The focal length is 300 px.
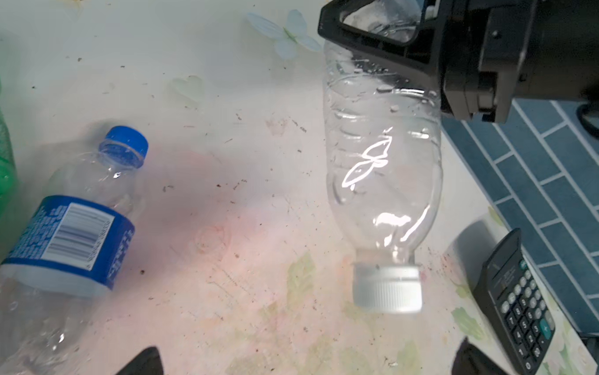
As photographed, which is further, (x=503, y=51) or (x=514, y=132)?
(x=514, y=132)

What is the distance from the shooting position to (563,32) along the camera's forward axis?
4.35 inches

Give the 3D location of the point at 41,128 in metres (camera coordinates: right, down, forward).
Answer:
(-0.209, -0.045, 0.247)

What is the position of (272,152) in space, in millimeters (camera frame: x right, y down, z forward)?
(-31, -37, 337)

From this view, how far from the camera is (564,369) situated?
1.319 feet

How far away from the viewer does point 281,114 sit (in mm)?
367

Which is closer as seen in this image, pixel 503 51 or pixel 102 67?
pixel 503 51

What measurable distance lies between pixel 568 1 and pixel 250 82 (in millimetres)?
309

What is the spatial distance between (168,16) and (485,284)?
0.486 m

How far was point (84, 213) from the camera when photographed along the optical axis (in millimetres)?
185

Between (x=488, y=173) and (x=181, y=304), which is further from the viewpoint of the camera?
(x=488, y=173)

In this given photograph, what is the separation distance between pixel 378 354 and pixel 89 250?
10.22 inches

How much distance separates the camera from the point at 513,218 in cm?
53.7

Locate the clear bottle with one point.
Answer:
[384, 152]

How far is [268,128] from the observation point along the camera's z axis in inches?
13.69

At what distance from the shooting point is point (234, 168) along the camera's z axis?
12.12 inches

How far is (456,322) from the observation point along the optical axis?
0.353 meters

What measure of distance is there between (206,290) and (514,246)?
412mm
